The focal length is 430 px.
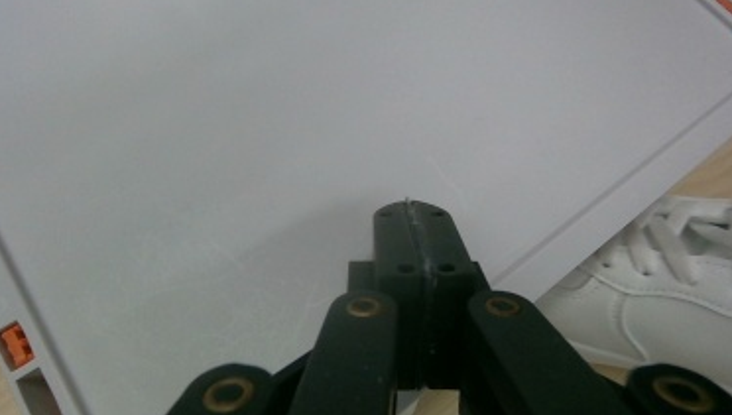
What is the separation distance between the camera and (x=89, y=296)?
0.109 metres

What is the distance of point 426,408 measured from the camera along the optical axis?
0.820 feet

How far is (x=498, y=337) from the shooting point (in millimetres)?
62

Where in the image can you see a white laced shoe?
(681, 294)

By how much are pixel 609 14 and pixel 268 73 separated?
12.1 cm

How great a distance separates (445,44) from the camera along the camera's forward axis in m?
0.144

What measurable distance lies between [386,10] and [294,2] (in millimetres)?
32

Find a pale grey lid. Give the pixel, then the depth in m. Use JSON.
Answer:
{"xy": [296, 124], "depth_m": 0.133}

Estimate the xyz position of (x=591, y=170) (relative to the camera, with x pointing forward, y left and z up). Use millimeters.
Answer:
(128, -68, 11)

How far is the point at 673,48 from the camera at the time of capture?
5.78 inches

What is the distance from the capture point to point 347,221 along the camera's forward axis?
0.123 metres

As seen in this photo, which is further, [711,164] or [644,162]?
[711,164]

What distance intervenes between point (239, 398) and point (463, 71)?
120 mm

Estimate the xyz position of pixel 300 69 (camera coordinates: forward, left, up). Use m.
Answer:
(0.140, 0.022, 0.045)

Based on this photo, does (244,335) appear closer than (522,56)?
Yes

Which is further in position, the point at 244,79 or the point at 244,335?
the point at 244,79

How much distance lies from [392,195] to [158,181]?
68 mm

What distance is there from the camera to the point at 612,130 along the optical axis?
13.3 centimetres

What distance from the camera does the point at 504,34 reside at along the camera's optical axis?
14.6 centimetres
